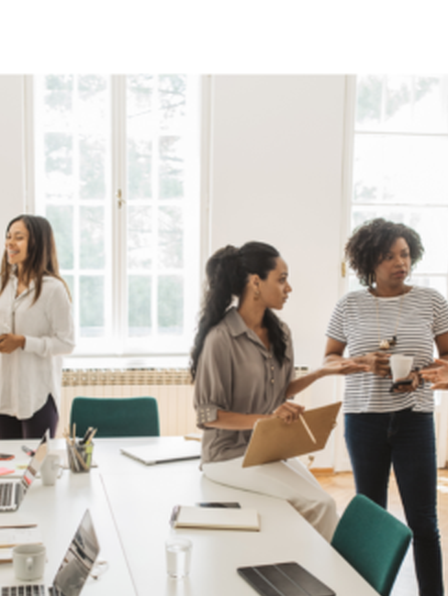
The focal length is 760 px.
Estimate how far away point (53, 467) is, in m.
2.963
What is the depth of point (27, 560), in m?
2.037
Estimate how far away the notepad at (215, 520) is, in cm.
250.2
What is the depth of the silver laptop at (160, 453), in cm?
345.7
